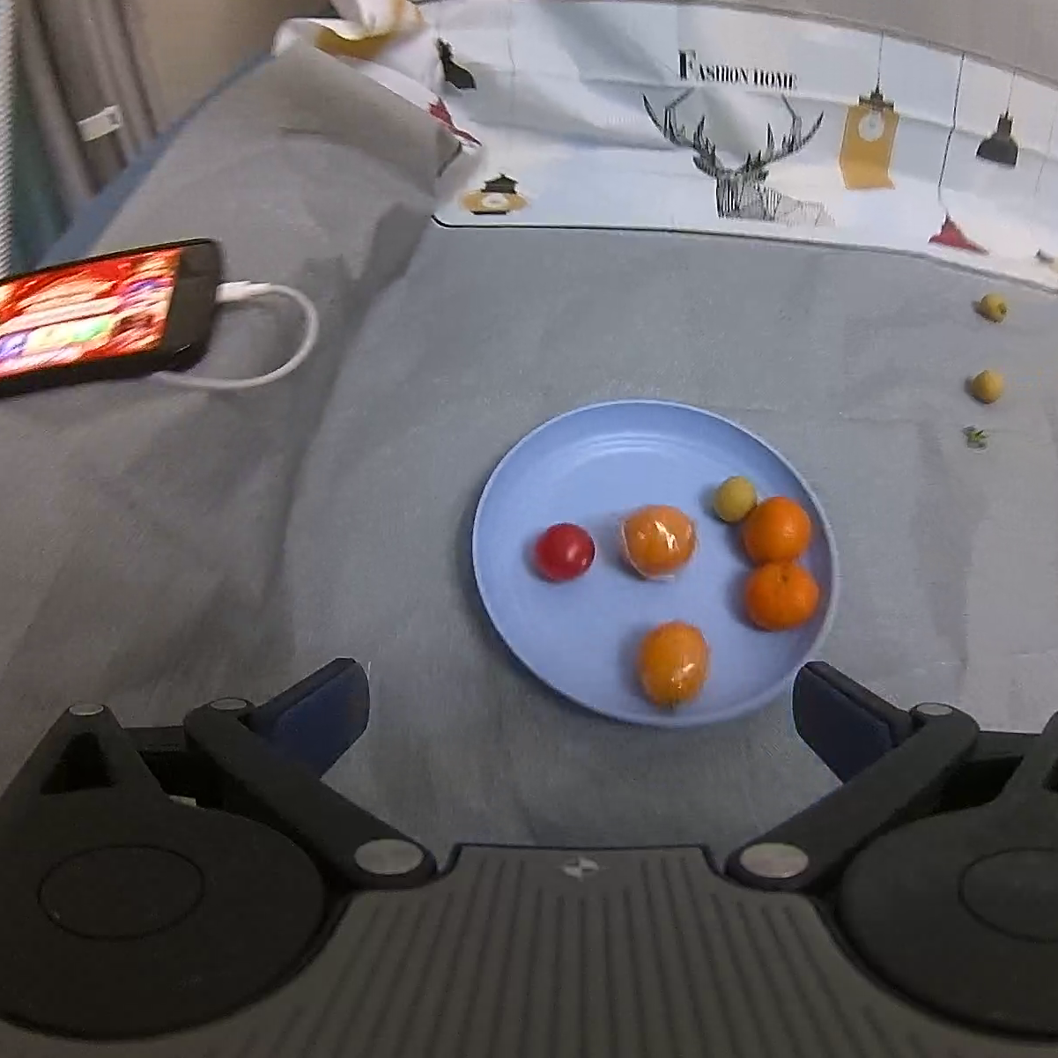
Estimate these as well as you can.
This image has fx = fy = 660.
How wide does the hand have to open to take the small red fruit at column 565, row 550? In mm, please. Probably around 33 millimetres.
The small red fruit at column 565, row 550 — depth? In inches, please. 13.3 inches or so.
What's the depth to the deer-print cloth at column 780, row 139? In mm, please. The depth is 575 millimetres.
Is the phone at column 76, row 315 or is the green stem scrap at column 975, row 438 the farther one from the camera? It's the green stem scrap.
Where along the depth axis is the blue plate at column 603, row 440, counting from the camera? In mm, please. Approximately 394 millimetres.
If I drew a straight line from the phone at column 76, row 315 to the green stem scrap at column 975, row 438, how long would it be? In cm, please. The distance is about 56.4 centimetres.
